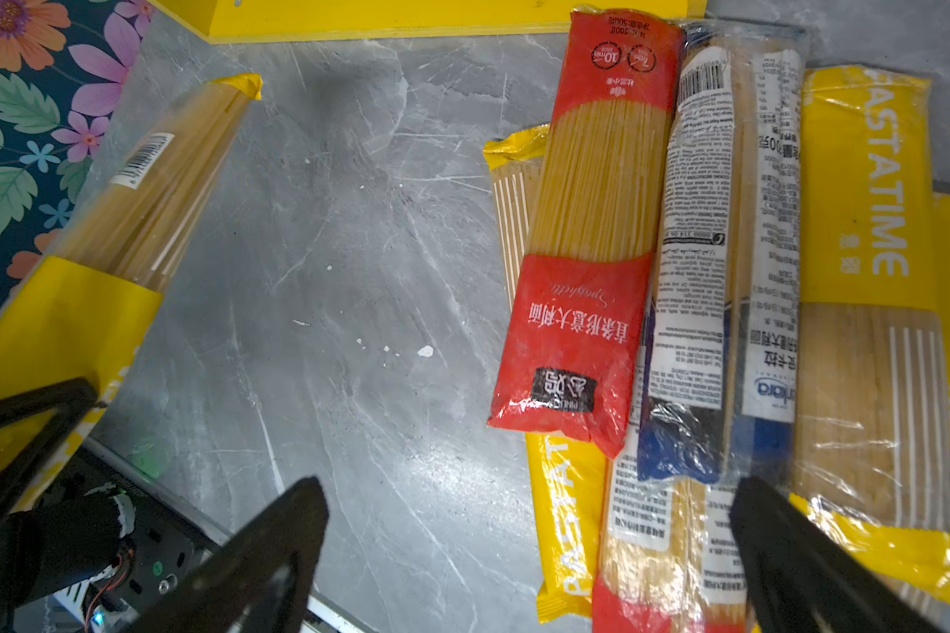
Relative to the hand, does the red-ended pack seen at (567, 370) fall on the left or right?
A: right B: left
A

How distant is the yellow PASTATIME bag seen at (867, 256) from the gripper fingertips?
A: 23.7 cm B: 36.6 cm
A

How much farther forward along the approach axis is the red-ended pack seen at (567, 370) than the fingertips?
A: 7.3 cm B: 12.4 cm
B

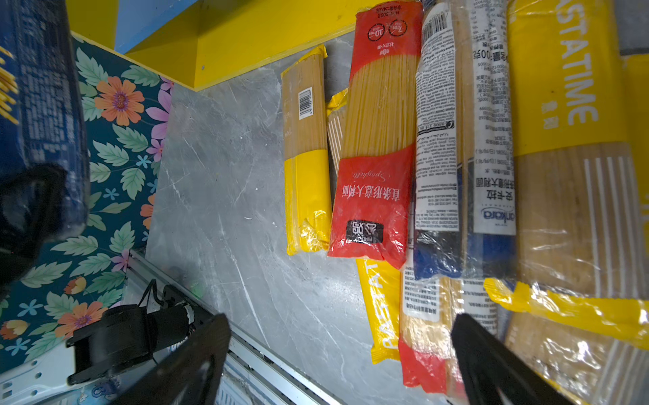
Relative to the hand, does the yellow pack seen at (379, 276) fall on the left or right?
A: right B: left
A

How distant is the red-ended pack seen at (377, 154) from the gripper fingertips?
A: 17.5 cm B: 8.8 cm
A

How much farther forward along the approach axis is the yellow pack seen at (379, 276) than the fingertips?
A: 2.5 cm B: 12.3 cm C: 7.3 cm D: 4.3 cm
B

